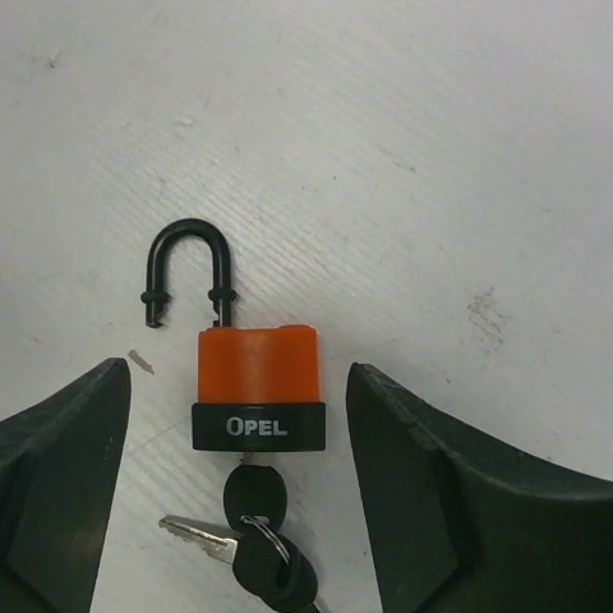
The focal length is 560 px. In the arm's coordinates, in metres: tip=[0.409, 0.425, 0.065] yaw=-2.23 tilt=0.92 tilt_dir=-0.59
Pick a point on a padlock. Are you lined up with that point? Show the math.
Padlock: at (261, 409)
Where the gripper would land if it went straight down: (248, 365)
Gap right in the picture ≈ 0.004 m
Gap up in the picture ≈ -0.013 m
Picture right, in the arm's axes = (cos(yaw), sin(yaw)) = (cos(-2.23), sin(-2.23)) = (-0.612, -0.790)
Picture up, in the arm's axes = (-sin(yaw), cos(yaw)) = (0.790, -0.612)
Move = gap right × picture right + gap up × picture up = 0.004 × (-0.612, -0.790) + (-0.013) × (0.790, -0.612) = (-0.013, 0.005) m
Goal = tip + move = (0.409, 0.425) + (-0.013, 0.005) = (0.396, 0.430) m
Length of the move = √((-0.013)² + 0.005²) = 0.014 m
Lined up (within 0.02 m)? 0.014 < 0.02, so yes
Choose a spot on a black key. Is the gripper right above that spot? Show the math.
Black key: at (253, 497)
Where the gripper would land if it went straight down: (248, 365)
Gap right in the picture ≈ 0.001 m
Gap up in the picture ≈ -0.046 m
Picture right, in the arm's axes = (cos(yaw), sin(yaw)) = (cos(-2.23), sin(-2.23)) = (-0.612, -0.790)
Picture up, in the arm's axes = (-sin(yaw), cos(yaw)) = (0.790, -0.612)
Move = gap right × picture right + gap up × picture up = 0.001 × (-0.612, -0.790) + (-0.046) × (0.790, -0.612) = (-0.037, 0.027) m
Goal = tip + move = (0.409, 0.425) + (-0.037, 0.027) = (0.372, 0.452) m
Length of the move = √((-0.037)² + 0.027²) = 0.046 m
Lined up (within 0.02 m)? 0.046 ≥ 0.02, so no
